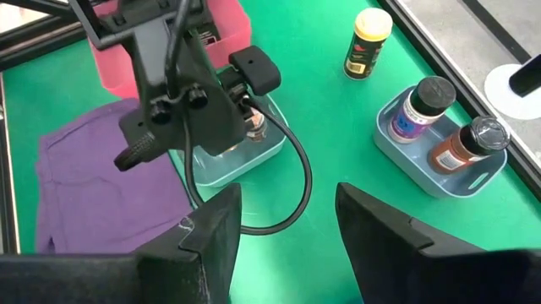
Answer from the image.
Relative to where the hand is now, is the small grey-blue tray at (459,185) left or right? right
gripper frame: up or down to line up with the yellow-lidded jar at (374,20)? up
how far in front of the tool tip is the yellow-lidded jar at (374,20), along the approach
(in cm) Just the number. 31.6
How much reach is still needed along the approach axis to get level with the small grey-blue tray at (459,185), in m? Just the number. 0.248
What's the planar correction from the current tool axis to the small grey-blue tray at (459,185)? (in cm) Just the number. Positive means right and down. [25.8, 12.5]
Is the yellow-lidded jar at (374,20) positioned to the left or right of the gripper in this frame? right
